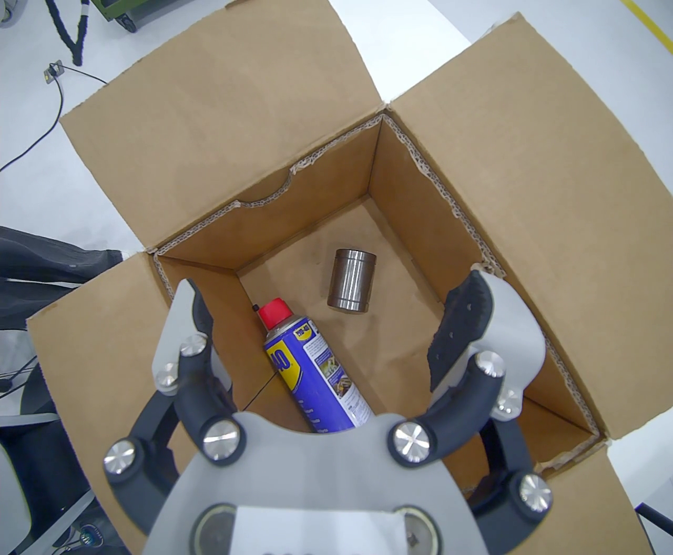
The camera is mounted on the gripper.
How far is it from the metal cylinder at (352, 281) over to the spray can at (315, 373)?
The 3D distance between the metal cylinder at (352, 281) and the spray can at (315, 373) comes to 108 millimetres.
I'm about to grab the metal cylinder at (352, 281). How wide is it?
The real-world width of the metal cylinder at (352, 281) is close to 48 millimetres.
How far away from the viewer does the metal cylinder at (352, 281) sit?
The camera sees the metal cylinder at (352, 281) at a depth of 289 millimetres.
